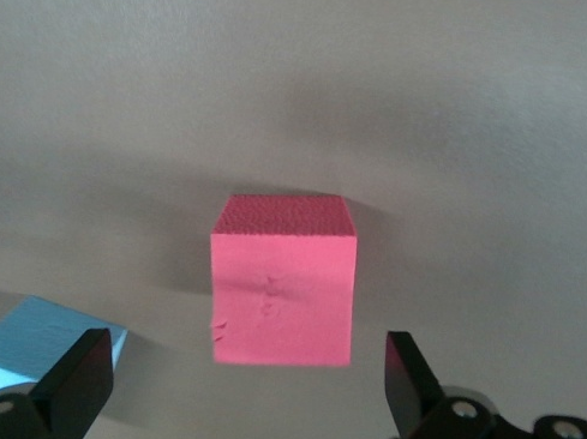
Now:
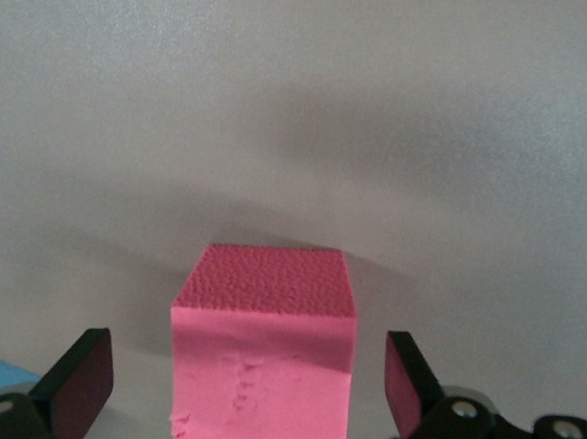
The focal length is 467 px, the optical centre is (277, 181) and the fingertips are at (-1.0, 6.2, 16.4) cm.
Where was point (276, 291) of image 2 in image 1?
[292, 222]
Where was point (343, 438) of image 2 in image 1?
[348, 336]
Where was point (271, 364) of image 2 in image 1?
[290, 277]
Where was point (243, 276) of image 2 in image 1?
[263, 214]
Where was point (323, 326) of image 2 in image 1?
[331, 245]
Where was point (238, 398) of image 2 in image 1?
[265, 306]
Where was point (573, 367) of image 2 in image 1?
[534, 286]
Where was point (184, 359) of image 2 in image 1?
[221, 275]
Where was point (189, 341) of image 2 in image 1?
[225, 260]
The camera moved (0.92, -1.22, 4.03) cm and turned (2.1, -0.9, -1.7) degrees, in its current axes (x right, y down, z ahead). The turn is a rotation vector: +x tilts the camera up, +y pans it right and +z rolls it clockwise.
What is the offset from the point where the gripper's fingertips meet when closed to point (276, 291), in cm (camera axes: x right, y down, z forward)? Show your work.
Match in image 1: (292, 222)
Lens distortion: small
Corrected for the turn = (292, 222) rotated by (-2.1, 0.9, 1.7) degrees = (298, 240)
Parallax in y = 240 - 291 = -51 px
Pixels from centre = 240 - 181 = 59 px
Depth = (focal length * move down - pixels from centre * move ahead) / parallax = (467 * (-1.22) - 59 * 4.03) / (-51) = (-569.74 - 237.77) / (-51) = -807.51 / (-51) = 15.8 cm
Right of the camera = (x - centre x) * depth / focal length = (276 - 277) * 15.8 / 467 = 0.0 cm
Down from the camera = (y - centre y) * depth / focal length = (291 - 181) * 15.8 / 467 = 3.7 cm
From the fingertips = (right, down, depth) - fingertips = (0.0, 3.7, 15.8) - (-1.0, 6.2, 16.4) = (1.0, -2.5, -0.6) cm
Between the fingers? no
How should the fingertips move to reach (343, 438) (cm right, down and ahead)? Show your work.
Match in image 1: (348, 336)
Lens distortion: small
Corrected for the turn = (348, 336) rotated by (-2.1, 0.9, 1.7) degrees = (352, 358)
Parallax in y = 358 - 438 = -80 px
Pixels from centre = 358 - 181 = 177 px
Depth = (focal length * move down - pixels from centre * move ahead) / parallax = (467 * (-1.22) - 177 * 4.03) / (-80) = (-569.74 - 713.31) / (-80) = -1283.05 / (-80) = 16.0 cm
Right of the camera = (x - centre x) * depth / focal length = (343 - 277) * 16.0 / 467 = 2.3 cm
Down from the camera = (y - centre y) * depth / focal length = (438 - 181) * 16.0 / 467 = 8.8 cm
From the fingertips = (right, down, depth) - fingertips = (2.3, 8.8, 16.0) - (-1.0, 6.2, 16.4) = (3.3, 2.6, -0.4) cm
Between the fingers? no
